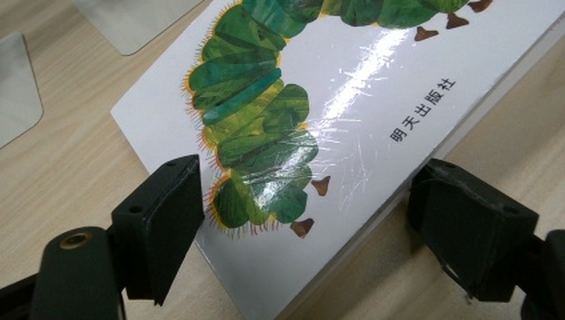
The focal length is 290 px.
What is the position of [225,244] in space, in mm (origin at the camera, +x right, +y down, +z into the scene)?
(-18, 26, 90)

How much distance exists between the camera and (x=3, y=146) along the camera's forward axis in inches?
7.31

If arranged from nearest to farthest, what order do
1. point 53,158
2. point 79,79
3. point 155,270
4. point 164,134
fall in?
point 155,270, point 164,134, point 53,158, point 79,79

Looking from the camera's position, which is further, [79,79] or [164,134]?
[79,79]

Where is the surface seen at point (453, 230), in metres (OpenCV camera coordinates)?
(0.043, 0.018, 0.073)

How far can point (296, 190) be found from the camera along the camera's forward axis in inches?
3.48

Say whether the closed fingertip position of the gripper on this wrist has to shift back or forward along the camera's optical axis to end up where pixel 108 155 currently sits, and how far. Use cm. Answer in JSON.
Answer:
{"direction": "forward", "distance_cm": 4.5}

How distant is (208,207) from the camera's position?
0.317 feet

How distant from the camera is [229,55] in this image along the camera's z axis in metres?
0.120

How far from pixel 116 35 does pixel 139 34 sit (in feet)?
0.072

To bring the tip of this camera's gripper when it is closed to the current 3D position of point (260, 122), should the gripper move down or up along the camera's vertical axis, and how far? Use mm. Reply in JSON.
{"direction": "up", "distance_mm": 21}

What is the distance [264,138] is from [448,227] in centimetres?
6.0

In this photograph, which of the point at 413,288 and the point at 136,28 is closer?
the point at 413,288

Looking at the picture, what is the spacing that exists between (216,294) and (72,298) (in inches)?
2.74

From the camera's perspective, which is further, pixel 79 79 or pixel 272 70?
pixel 79 79

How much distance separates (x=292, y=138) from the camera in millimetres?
94

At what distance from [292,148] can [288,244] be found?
30 millimetres

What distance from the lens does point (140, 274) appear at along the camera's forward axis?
0.066m

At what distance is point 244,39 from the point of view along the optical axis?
120 millimetres

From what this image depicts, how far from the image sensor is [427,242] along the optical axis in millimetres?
86

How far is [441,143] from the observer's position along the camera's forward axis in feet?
0.262

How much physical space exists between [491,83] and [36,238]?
20.2cm

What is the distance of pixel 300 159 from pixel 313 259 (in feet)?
0.098

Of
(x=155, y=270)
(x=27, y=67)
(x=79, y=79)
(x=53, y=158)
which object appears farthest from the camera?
(x=27, y=67)

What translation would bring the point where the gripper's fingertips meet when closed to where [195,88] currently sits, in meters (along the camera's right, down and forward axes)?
(-0.046, -0.038, 0.008)

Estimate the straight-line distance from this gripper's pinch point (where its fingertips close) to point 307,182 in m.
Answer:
0.025

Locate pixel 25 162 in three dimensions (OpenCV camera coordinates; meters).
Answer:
(-0.155, 0.001, 0.174)
